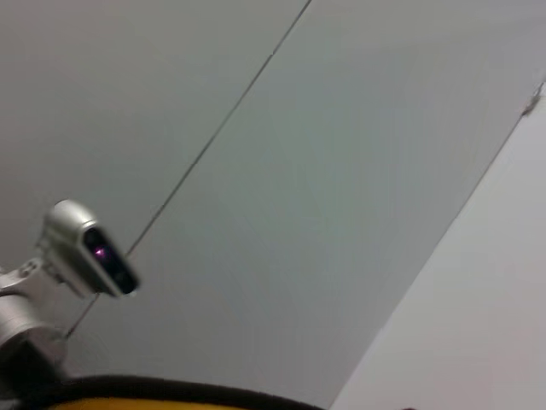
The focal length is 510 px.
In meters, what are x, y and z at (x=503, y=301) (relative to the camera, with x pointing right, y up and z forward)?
(0.285, -0.121, 0.660)

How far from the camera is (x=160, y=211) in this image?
653 mm

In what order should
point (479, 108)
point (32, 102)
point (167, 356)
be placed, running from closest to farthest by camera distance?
point (32, 102) < point (167, 356) < point (479, 108)

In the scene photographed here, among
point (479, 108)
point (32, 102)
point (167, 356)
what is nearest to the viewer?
point (32, 102)

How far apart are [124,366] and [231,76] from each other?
0.39m

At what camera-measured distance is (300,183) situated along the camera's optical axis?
2.344 feet

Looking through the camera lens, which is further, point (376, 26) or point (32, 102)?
point (376, 26)

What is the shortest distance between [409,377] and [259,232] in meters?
0.28

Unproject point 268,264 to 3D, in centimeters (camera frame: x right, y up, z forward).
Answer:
(-1.5, -8.0, 71.4)

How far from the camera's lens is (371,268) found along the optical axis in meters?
0.78

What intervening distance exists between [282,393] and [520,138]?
52.6 centimetres

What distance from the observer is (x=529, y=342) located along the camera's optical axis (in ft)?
1.98

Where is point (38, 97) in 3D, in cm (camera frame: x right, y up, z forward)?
(-27.0, 12.2, 58.6)

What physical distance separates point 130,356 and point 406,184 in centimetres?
45.5

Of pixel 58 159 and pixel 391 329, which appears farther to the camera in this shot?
pixel 391 329

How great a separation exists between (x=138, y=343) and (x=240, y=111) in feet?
1.07

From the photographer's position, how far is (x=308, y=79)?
69.4 centimetres

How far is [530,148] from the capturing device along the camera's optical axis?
0.78 meters

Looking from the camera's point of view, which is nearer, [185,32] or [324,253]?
[185,32]

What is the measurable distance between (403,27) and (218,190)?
34.5 cm

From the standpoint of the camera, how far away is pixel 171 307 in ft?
2.21

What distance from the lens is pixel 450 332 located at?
694mm

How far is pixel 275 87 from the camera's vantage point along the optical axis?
681 mm
